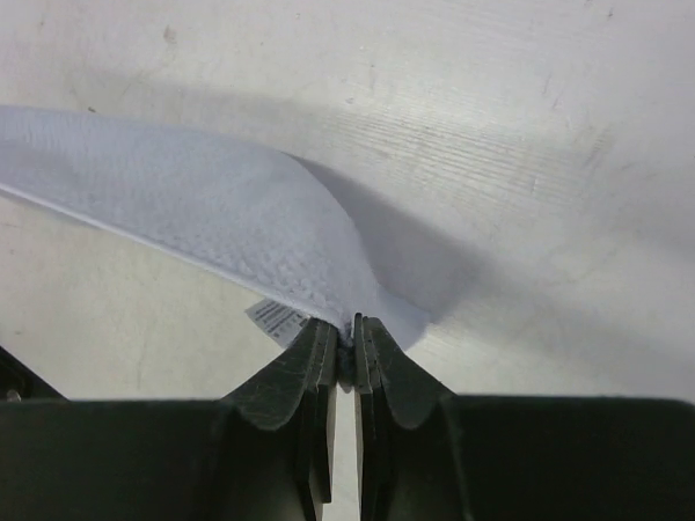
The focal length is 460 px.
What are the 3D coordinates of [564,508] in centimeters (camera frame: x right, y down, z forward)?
(1.4, 1.6, 2.8)

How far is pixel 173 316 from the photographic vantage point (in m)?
0.461

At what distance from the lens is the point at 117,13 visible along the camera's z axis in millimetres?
449

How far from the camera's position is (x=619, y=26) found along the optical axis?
0.896ft

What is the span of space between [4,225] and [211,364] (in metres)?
0.358

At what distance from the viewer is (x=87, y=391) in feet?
1.754

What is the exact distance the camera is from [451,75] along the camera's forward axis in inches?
12.54

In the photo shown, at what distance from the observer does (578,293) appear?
0.301 m

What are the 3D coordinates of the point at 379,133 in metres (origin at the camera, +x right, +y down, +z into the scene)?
(0.024, -0.096, 0.347)

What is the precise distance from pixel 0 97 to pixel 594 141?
2.114ft

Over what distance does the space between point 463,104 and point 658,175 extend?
12.9 cm

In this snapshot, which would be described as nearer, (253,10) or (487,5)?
(487,5)

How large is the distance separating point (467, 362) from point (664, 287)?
5.35 inches

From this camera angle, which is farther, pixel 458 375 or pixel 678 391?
pixel 458 375

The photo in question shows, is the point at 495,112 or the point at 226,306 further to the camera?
the point at 226,306

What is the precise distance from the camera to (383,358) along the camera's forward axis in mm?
100

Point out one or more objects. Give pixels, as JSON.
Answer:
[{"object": "small white tag", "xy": [278, 318]}]

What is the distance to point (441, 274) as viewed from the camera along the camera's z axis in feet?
1.114
